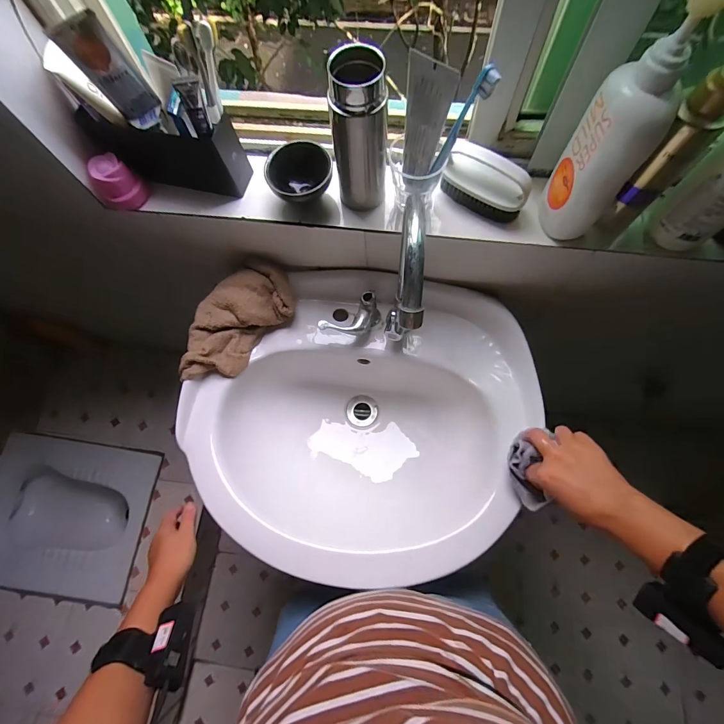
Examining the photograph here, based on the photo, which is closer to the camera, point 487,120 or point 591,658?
point 487,120

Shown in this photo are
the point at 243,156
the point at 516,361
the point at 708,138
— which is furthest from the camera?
the point at 516,361

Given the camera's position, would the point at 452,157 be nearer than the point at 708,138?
No

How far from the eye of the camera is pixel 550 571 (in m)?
1.195

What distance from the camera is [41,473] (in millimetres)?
1211

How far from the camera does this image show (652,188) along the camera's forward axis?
42.5 cm

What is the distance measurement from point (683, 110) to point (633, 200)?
10.3cm

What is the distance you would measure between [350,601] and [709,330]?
149.1 cm

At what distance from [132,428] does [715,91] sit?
1458 millimetres

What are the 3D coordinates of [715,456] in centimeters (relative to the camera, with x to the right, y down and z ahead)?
(122.3, 32.6, 130.7)

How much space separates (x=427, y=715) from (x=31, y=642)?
53.17 inches

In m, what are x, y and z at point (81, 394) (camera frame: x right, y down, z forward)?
(-0.946, 0.109, 1.274)

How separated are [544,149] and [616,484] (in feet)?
1.339

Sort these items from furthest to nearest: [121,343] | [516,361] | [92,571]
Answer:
[121,343] > [92,571] > [516,361]

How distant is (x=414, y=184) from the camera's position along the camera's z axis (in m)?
0.475

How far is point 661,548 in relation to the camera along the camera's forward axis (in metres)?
0.341

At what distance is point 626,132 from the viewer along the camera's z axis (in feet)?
1.166

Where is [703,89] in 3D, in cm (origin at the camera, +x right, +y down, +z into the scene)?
(30.8, -24.6, 34.2)

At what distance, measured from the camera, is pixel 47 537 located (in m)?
1.216

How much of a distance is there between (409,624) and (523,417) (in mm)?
322

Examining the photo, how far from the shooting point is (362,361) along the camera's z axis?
63.7 centimetres

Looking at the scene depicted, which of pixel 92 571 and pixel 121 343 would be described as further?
pixel 121 343

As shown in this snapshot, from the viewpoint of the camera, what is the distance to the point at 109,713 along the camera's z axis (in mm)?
321
